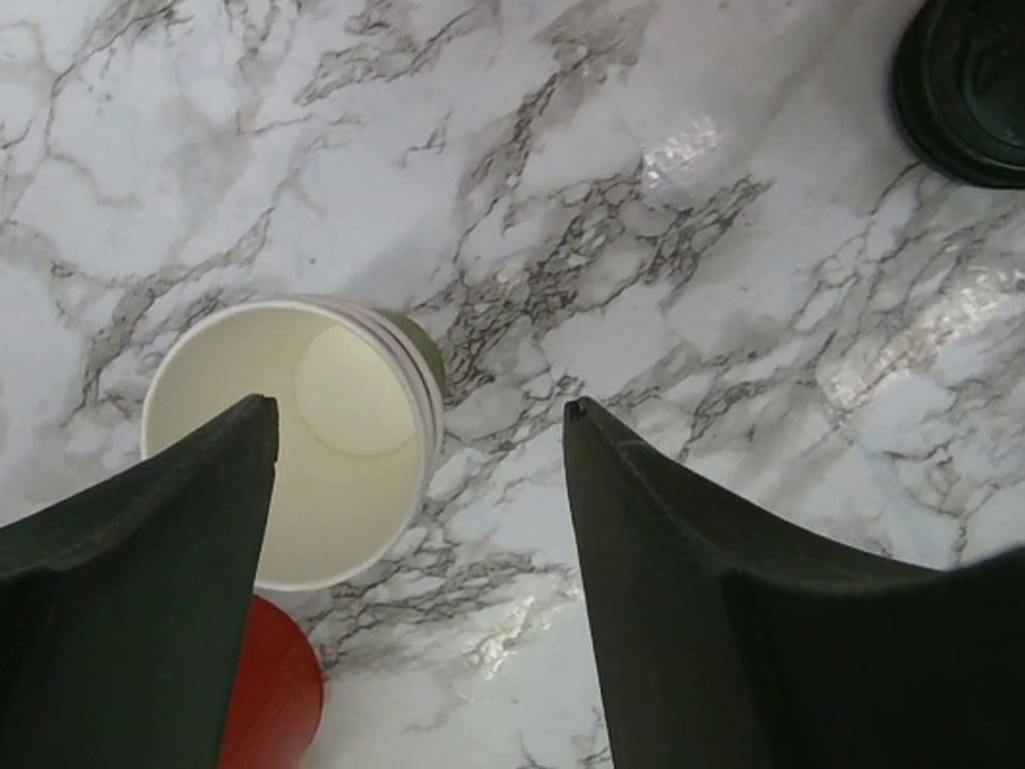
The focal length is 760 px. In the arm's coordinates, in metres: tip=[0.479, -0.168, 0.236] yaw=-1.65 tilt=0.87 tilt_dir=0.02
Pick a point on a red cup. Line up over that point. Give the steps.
Red cup: at (279, 680)
Spot straight below the gripper: (491, 347)
Offset right in the image ≈ -0.095 m
Offset up in the image ≈ -0.151 m
Image right, in the arm's axes = (cos(yaw), sin(yaw)) = (cos(-1.65), sin(-1.65)) = (-0.079, -0.997)
Image up, in the arm's axes = (-sin(yaw), cos(yaw)) = (0.997, -0.079)
Move = offset right * image right + offset up * image up = -0.095 * (-0.079, -0.997) + (-0.151) * (0.997, -0.079) = (-0.143, 0.107) m
New position = tip + move = (0.479, -0.168) + (-0.143, 0.107) = (0.336, -0.061) m
Length of the move = sqrt((-0.143)^2 + 0.107^2) = 0.179 m
Lined up to begin with (within 0.02 m)? 0.179 >= 0.02, so no
